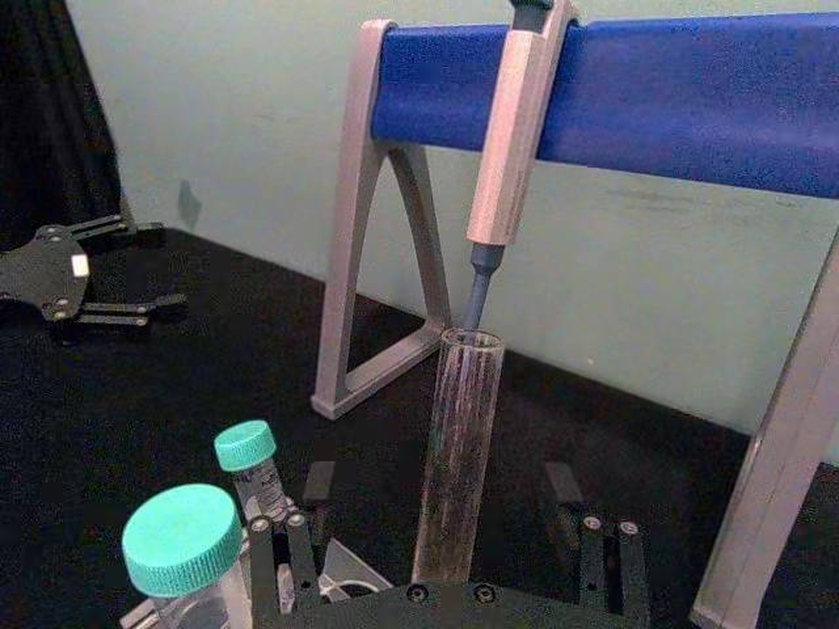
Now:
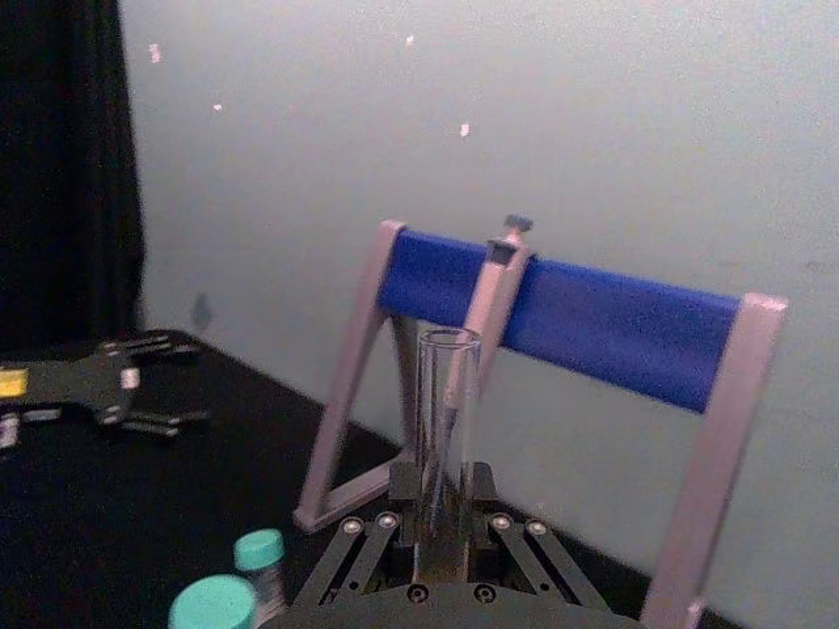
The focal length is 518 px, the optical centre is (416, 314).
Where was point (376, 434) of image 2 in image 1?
[394, 306]
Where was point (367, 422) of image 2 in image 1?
[381, 293]
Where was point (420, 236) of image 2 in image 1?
[415, 32]
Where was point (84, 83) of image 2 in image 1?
out of view
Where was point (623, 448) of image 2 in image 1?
[692, 284]
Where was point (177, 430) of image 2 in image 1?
[147, 319]
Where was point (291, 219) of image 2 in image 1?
[261, 68]
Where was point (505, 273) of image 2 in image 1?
[537, 43]
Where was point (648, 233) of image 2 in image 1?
out of view
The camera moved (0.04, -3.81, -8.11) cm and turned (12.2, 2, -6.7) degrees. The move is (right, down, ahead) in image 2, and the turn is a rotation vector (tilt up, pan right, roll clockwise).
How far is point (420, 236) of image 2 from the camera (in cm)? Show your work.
In image 1: (415, 32)
Lens distortion: small
Without the rotation = (415, 32) rotated by (-12.2, -2, 6.7) degrees = (422, 162)
Parallax in y = 162 - 236 = -74 px
Pixels from centre = 162 - 314 = -152 px
Depth = (focal length * move down - pixels from centre * move ahead) / parallax = (518 * (-3.81) - (-152) * (-8.11)) / (-74) = (-1973.58 - 1232.72) / (-74) = -3206.3 / (-74) = 43.3 cm
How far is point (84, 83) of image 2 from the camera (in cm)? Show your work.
In image 1: out of view, so can't triangulate
Estimated depth: about 84.0 cm
